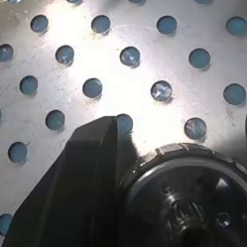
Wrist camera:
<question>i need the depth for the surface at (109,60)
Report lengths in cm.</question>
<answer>12.3 centimeters</answer>
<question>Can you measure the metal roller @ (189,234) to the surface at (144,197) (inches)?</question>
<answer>0.5 inches</answer>
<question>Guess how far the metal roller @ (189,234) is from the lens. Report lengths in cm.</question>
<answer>8.6 centimeters</answer>
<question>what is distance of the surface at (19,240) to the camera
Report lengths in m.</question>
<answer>0.067 meters</answer>
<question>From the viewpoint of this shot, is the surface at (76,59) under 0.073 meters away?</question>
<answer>no</answer>
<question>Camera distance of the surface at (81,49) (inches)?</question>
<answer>5.0 inches</answer>
